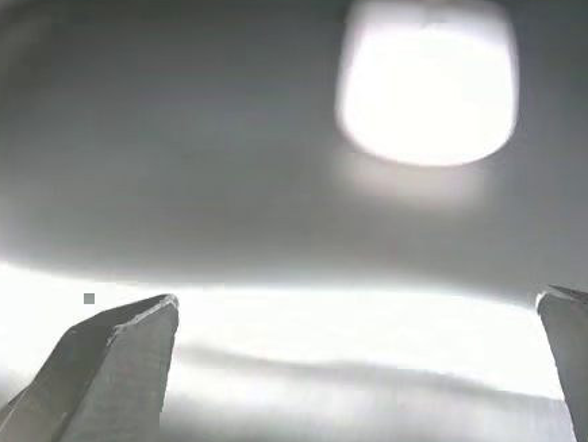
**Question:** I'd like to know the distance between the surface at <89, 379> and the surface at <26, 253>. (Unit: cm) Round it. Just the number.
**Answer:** 14

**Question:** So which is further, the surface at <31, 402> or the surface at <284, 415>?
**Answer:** surface at <284, 415>

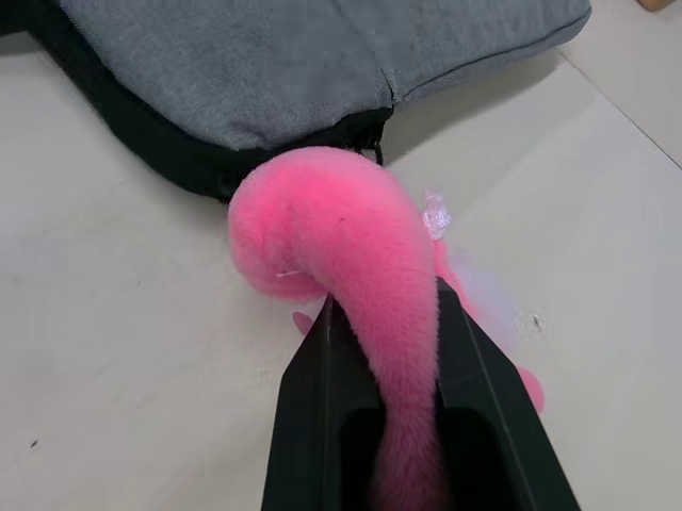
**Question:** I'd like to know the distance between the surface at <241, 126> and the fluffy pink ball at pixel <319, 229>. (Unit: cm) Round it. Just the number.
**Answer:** 8

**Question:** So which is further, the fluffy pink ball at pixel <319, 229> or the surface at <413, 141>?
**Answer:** surface at <413, 141>

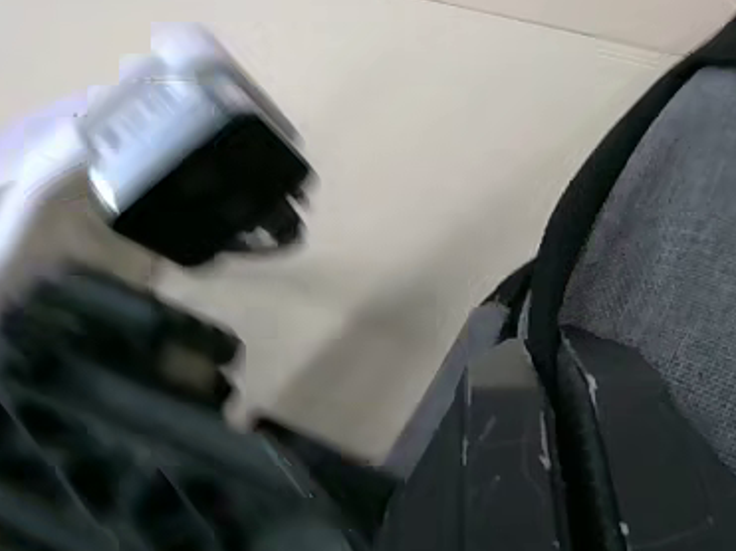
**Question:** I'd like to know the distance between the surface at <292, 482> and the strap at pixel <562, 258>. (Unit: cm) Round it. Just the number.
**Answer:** 5

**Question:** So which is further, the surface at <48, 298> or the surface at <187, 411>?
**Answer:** surface at <48, 298>

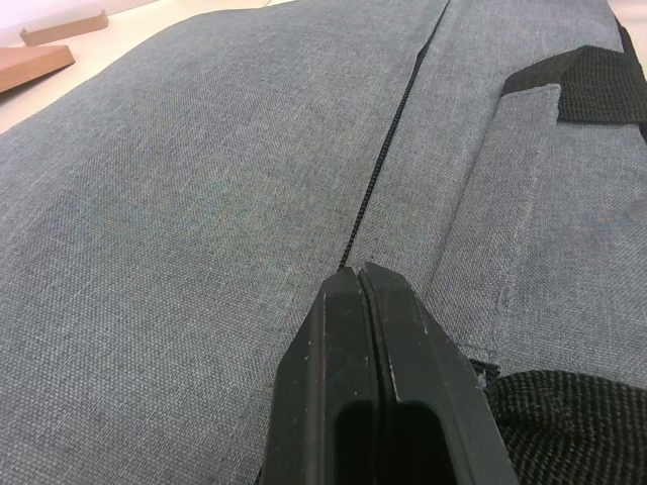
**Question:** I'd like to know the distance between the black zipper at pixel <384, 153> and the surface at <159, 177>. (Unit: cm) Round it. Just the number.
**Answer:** 7

